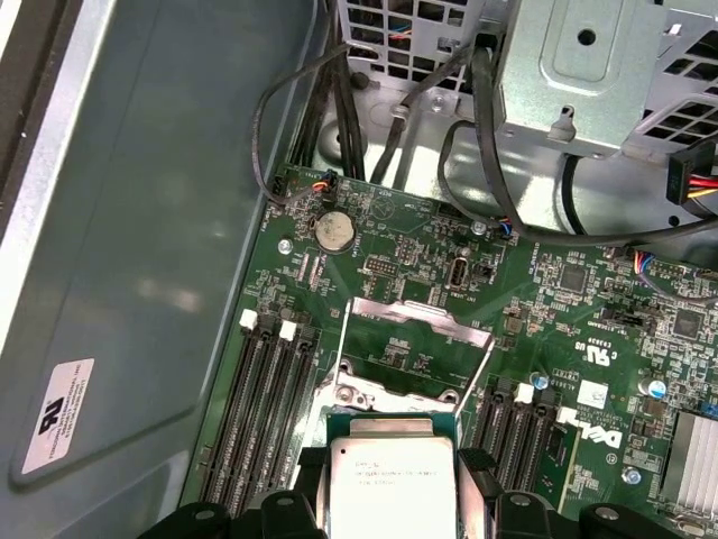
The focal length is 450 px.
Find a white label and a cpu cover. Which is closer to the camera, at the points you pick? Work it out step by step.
White label: at (62, 414), depth ~ 12.5 cm
Cpu cover: at (416, 312), depth ~ 22.5 cm
Compare the depths: 12.5 < 22.5
Closer to the camera: white label
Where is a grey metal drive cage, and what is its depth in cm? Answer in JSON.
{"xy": [594, 67], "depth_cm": 14.8}
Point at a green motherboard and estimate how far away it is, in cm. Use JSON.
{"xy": [426, 258], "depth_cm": 22.9}
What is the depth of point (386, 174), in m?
0.25
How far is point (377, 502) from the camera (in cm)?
14.3
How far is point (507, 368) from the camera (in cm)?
22.1
